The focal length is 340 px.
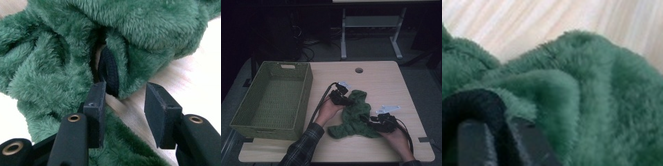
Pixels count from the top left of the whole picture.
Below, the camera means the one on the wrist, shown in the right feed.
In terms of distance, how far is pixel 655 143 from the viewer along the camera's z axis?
14.6 centimetres

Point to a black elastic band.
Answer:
(466, 103)

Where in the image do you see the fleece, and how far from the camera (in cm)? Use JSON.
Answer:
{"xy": [610, 114], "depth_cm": 14.6}

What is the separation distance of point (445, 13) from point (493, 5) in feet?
0.105

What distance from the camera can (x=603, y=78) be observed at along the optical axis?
14.3 cm

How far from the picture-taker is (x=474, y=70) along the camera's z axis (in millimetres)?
170

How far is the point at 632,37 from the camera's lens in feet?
0.840

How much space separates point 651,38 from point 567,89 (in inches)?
6.04

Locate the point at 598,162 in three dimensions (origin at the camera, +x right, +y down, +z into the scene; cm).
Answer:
(1.6, 2.9, 13.0)

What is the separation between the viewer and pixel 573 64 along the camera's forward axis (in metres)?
0.147

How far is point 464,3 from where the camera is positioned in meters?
0.206

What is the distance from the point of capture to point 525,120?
0.107 m

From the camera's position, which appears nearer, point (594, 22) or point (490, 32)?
point (490, 32)

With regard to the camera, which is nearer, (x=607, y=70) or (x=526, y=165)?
(x=526, y=165)

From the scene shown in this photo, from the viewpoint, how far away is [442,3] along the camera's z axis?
199mm

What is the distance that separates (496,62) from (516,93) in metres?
0.053

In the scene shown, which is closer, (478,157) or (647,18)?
(478,157)

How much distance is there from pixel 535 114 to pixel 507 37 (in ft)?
0.303

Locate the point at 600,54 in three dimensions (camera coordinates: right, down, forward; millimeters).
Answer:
(18, -11, 148)
